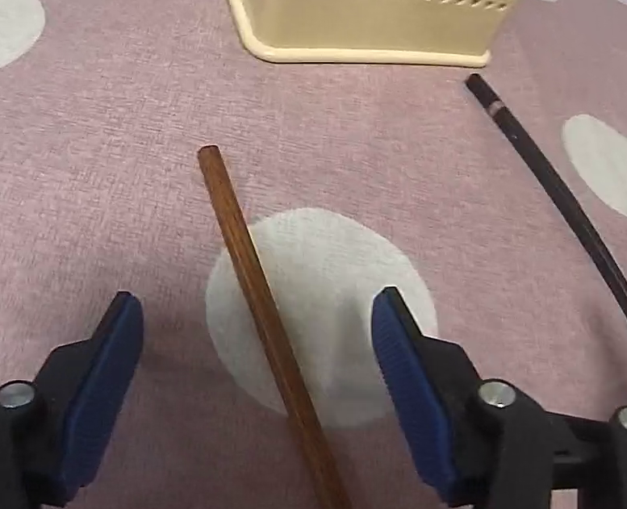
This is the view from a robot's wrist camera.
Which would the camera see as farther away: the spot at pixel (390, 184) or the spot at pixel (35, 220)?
spot at pixel (390, 184)
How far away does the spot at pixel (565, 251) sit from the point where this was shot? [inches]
7.3
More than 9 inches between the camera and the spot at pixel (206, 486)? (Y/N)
N.
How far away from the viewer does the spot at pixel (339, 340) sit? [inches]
5.6
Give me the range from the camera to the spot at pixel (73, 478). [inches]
2.6
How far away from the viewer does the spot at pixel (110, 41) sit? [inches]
6.9
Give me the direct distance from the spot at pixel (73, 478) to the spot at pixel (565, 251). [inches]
7.3
